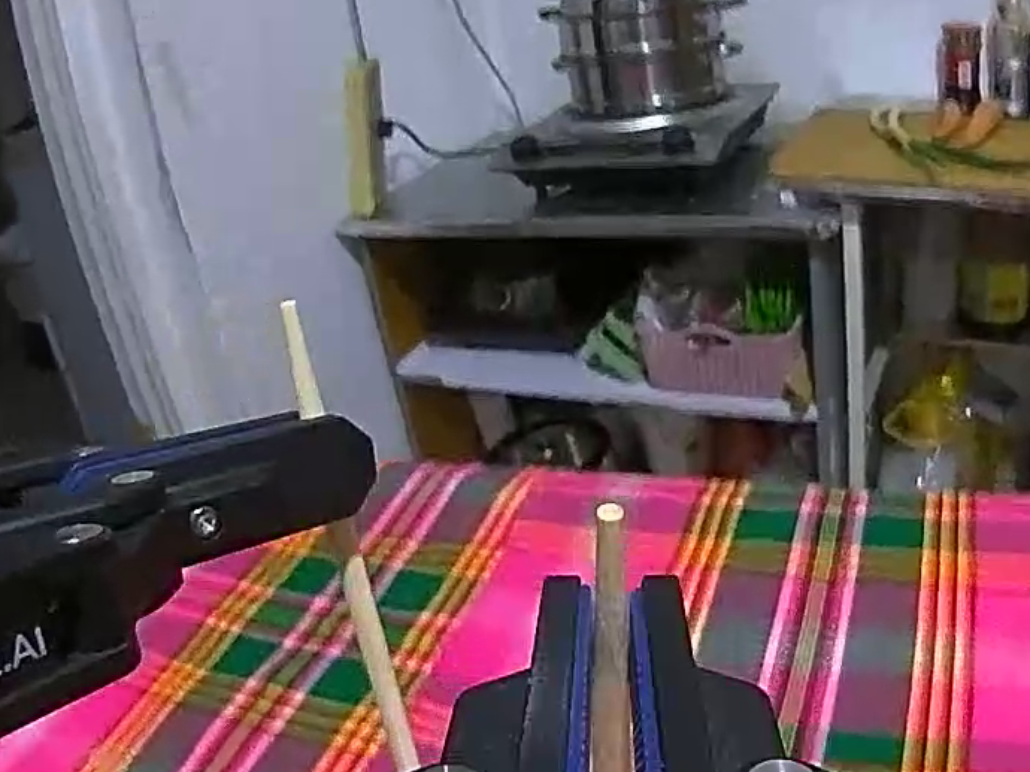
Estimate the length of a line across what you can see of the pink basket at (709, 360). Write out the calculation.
True size ≈ 22.1 cm
Edge pixels: (646, 366), (804, 359)
Size in the image = √((804 − 646)² + (366 − 359)²) = 158 px
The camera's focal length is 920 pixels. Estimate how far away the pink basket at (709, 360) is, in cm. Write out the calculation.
Distance from the camera = focal length × true size ÷ size in the image = 920 × 22.1 ÷ 158 = 128.7 cm
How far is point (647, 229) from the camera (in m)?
1.126
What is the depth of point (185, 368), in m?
1.189
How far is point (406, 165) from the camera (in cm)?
143.8
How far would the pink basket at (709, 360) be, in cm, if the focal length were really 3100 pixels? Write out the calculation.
Distance from the camera = focal length × true size ÷ size in the image = 3100 × 22.1 ÷ 158 = 433.6 cm
